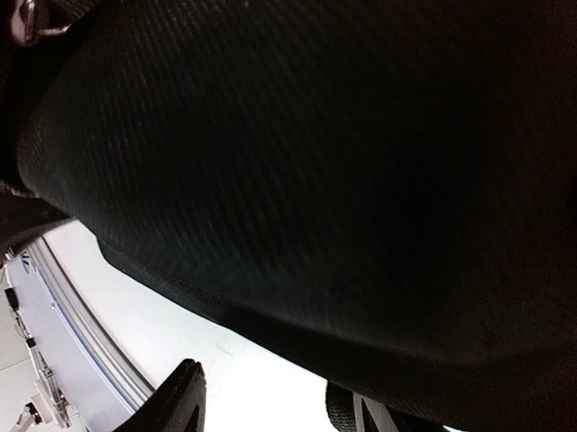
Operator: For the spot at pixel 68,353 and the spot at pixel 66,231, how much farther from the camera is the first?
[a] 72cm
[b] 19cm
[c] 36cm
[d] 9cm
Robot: [d]
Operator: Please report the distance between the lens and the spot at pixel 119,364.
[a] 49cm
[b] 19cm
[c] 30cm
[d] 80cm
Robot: [c]
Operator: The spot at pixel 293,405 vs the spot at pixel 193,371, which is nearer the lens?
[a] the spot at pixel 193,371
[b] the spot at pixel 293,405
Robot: [a]
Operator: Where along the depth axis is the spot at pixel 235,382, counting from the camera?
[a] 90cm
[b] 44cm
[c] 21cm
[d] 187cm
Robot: [c]
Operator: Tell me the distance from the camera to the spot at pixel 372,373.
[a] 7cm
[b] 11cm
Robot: [a]
